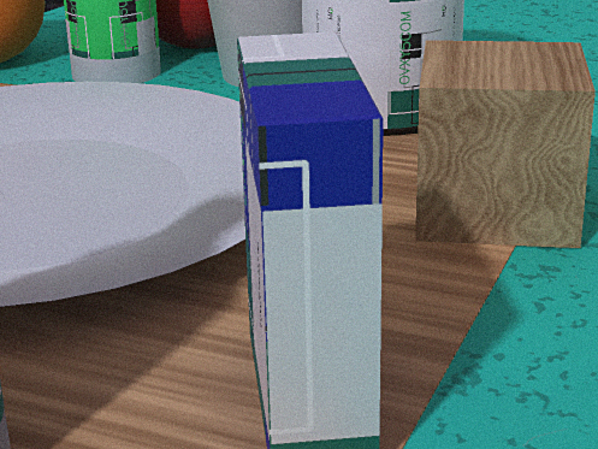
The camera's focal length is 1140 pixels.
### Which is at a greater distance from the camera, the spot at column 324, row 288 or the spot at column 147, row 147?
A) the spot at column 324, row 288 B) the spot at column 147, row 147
B)

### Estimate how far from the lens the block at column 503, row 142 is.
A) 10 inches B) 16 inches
B)

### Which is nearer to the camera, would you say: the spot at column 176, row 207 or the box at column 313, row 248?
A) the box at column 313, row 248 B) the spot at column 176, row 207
A)

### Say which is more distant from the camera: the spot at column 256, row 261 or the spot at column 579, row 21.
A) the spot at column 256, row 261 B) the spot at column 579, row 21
B)

